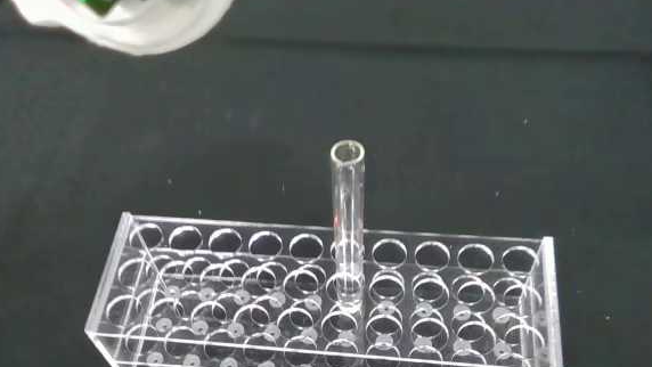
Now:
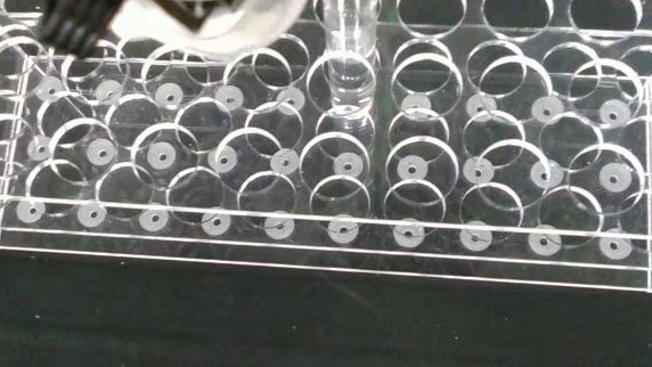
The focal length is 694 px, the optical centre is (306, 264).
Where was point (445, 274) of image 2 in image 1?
out of view
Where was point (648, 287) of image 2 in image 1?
out of view
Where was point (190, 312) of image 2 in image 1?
out of view
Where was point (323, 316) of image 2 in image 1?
out of view
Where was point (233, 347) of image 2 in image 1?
out of view
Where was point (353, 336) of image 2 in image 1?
out of view
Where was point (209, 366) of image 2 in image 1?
out of view
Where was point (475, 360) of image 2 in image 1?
out of view
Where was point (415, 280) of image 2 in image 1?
out of view
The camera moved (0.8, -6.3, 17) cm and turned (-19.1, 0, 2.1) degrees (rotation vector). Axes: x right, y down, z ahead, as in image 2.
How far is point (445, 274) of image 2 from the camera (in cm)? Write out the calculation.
Match in image 1: out of view, so can't triangulate
Estimated depth ~ 25.3 cm
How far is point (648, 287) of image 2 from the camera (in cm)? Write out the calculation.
Match in image 1: out of view, so can't triangulate
Estimated depth ~ 24.6 cm
